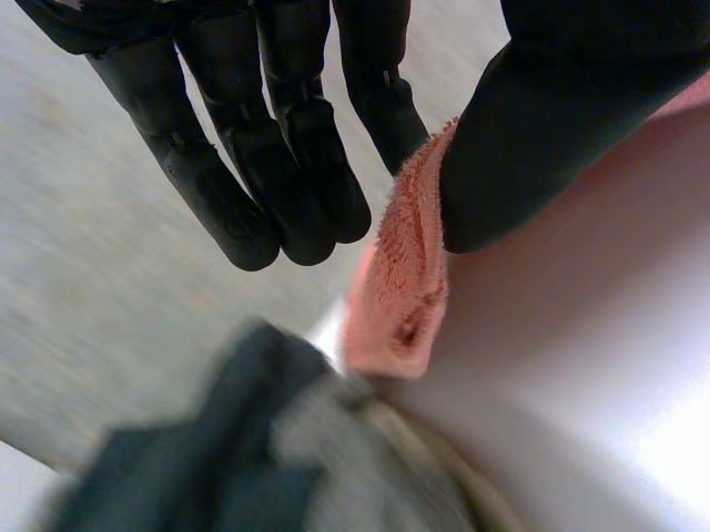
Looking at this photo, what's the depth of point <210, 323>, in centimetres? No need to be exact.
55 cm

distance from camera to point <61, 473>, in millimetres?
525 mm

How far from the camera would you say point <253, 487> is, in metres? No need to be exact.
0.22 m

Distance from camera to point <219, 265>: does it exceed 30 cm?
yes

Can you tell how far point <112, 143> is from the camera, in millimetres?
488 mm

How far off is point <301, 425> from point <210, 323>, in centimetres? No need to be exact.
33 cm

